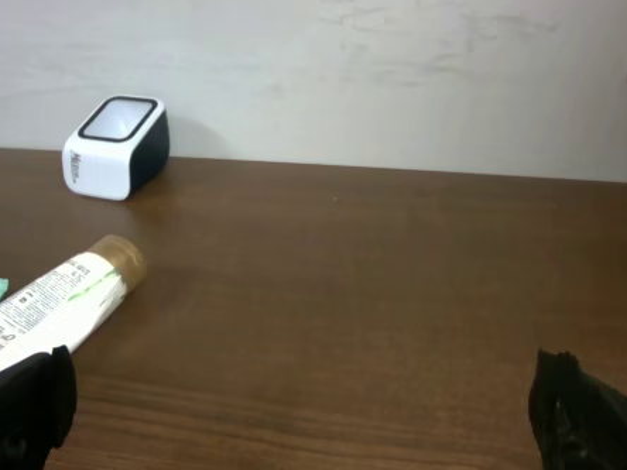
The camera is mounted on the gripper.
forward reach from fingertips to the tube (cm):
18.3
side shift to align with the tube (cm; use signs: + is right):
-16.0
